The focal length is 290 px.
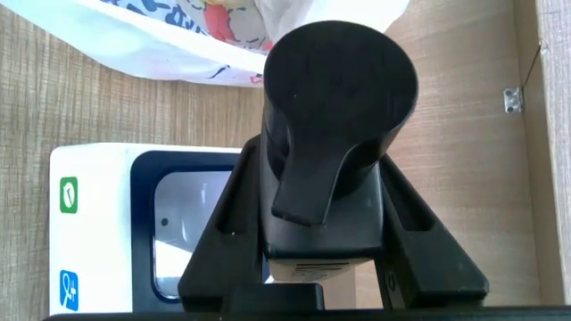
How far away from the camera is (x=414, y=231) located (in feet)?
0.262

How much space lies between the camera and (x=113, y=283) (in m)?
0.122

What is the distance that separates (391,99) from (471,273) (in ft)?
0.150

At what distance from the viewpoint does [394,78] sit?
0.212ft

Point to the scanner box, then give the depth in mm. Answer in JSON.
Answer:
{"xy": [98, 222], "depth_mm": 125}

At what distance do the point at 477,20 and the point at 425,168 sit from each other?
214 mm

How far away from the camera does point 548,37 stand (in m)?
0.255

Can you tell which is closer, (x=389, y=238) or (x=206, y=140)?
(x=389, y=238)

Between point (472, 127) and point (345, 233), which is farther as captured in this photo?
point (472, 127)

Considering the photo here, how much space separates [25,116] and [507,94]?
47.7 cm

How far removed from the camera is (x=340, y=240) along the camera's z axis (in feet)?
0.259

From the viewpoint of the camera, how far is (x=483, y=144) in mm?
380

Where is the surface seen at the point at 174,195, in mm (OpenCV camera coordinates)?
(-54, 18, 142)

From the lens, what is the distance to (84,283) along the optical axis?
0.422 feet

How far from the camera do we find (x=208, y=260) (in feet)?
0.241

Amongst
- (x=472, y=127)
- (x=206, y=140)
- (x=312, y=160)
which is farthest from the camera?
(x=472, y=127)

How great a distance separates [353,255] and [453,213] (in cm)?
37.8

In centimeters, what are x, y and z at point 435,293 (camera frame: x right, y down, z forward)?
(3.4, 3.1, 6.5)
